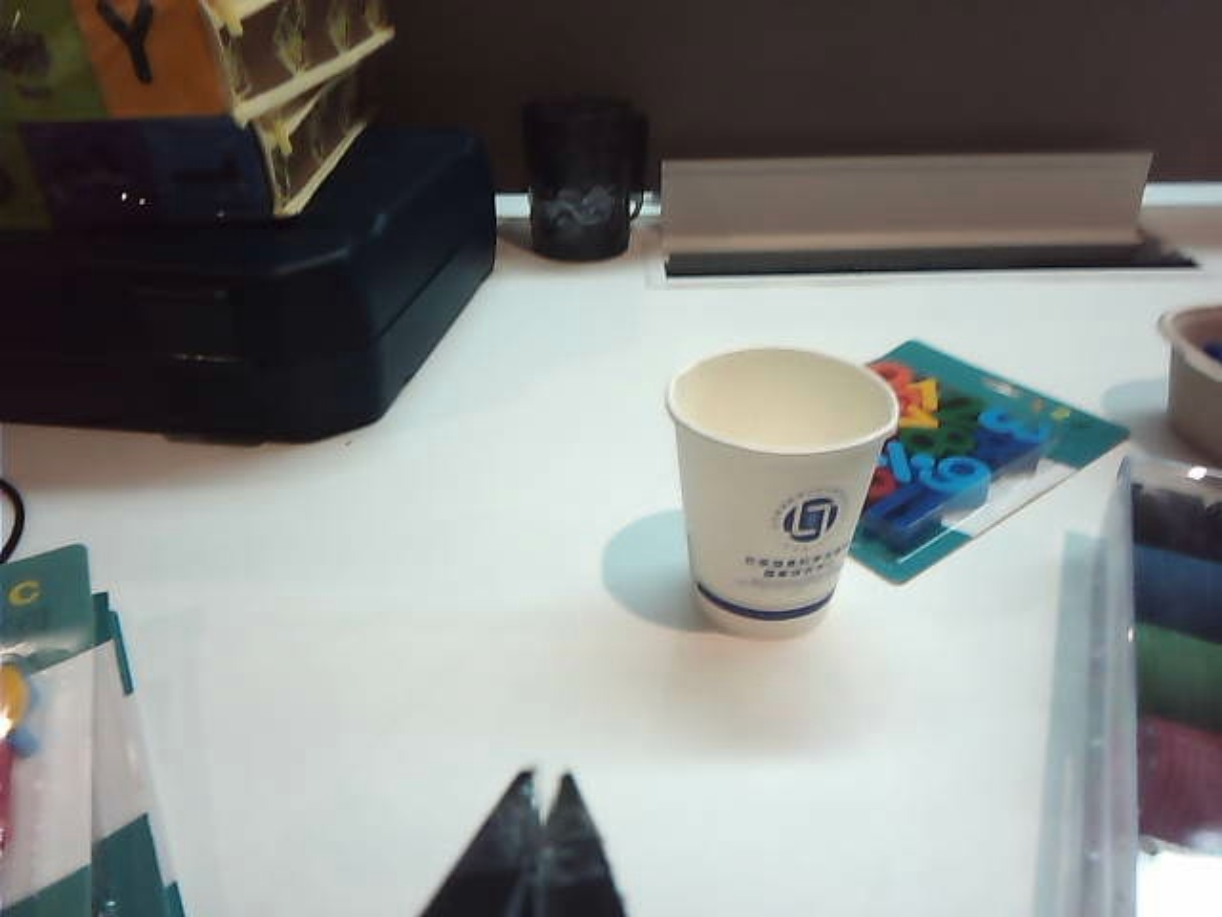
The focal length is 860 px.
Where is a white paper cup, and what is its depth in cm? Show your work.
Location: (783, 430)
Edges: (774, 347), (814, 623)
Size in pixels = √((814 − 774)² + (623 − 347)²) = 279 px
True size ≈ 10.0 cm
Depth = focal length × true size / size in pixels = 860 × 10.0 / 279 = 30.8 cm
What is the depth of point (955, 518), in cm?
36.6
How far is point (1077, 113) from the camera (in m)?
0.663
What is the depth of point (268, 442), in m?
0.426
